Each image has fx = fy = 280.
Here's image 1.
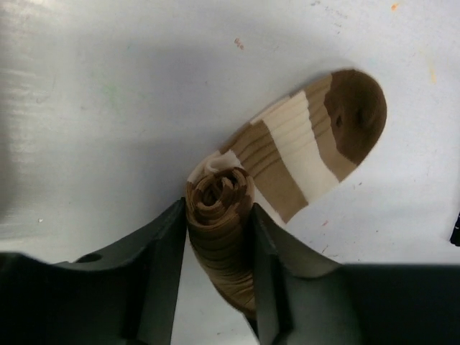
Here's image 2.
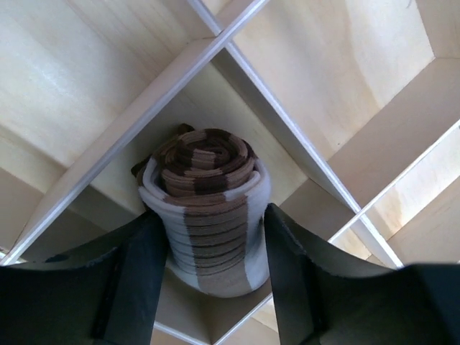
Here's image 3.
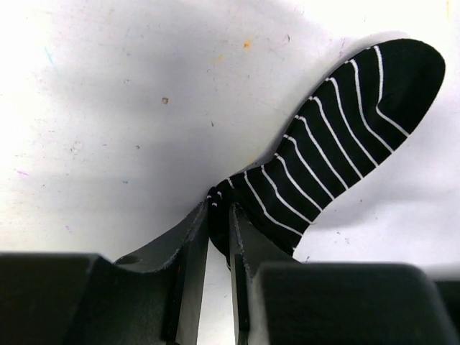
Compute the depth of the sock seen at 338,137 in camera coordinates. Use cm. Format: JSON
{"answer_cm": 16.1}
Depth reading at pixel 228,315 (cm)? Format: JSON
{"answer_cm": 20.9}
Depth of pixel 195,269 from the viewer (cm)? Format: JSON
{"answer_cm": 9.5}
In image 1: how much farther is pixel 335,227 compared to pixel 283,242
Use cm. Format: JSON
{"answer_cm": 13.5}
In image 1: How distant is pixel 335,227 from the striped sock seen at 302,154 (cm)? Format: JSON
{"answer_cm": 8.8}
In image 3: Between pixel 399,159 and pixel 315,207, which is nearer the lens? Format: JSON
{"answer": "pixel 315,207"}
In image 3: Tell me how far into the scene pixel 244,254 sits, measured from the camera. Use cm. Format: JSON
{"answer_cm": 7.9}
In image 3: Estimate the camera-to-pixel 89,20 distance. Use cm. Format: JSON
{"answer_cm": 9.4}
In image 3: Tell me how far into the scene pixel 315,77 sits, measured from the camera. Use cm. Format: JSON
{"answer_cm": 14.7}
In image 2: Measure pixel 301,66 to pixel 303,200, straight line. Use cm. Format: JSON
{"answer_cm": 7.8}
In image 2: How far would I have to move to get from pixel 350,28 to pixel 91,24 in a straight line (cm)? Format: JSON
{"answer_cm": 12.8}
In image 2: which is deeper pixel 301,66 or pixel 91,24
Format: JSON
{"answer": "pixel 301,66"}
